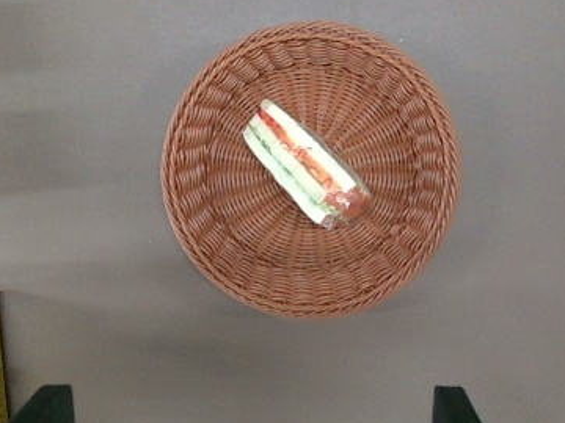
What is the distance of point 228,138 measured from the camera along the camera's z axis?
59.9cm

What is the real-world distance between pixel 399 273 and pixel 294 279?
105 mm

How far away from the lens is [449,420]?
0.422 feet

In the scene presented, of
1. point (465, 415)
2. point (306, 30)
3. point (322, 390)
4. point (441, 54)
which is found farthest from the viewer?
point (322, 390)

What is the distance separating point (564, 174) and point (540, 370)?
8.50 inches

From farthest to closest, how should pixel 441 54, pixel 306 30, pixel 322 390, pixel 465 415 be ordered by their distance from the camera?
pixel 322 390, pixel 441 54, pixel 306 30, pixel 465 415

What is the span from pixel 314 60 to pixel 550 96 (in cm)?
24.3

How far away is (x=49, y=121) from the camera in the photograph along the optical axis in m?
0.618

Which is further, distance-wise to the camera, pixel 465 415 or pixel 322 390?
pixel 322 390

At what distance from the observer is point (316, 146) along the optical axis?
553mm

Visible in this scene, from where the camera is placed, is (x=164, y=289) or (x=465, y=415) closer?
(x=465, y=415)

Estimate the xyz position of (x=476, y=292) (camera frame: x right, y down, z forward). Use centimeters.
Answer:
(20.7, 8.6, 64.2)

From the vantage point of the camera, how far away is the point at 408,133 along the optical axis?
58.7 cm

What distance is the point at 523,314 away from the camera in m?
0.644

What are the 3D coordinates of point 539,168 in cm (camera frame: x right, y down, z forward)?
(26.5, -4.5, 61.6)

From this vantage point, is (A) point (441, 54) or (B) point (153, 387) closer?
(A) point (441, 54)

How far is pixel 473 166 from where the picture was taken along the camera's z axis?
618 mm

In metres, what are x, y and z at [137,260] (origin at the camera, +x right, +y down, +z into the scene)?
(-0.151, 0.051, 0.643)

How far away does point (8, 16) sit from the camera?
59.8 cm

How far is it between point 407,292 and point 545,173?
189 millimetres

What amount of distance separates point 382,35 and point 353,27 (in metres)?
0.049

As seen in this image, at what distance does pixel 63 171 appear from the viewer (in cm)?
62.8

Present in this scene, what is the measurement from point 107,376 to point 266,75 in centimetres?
36.4
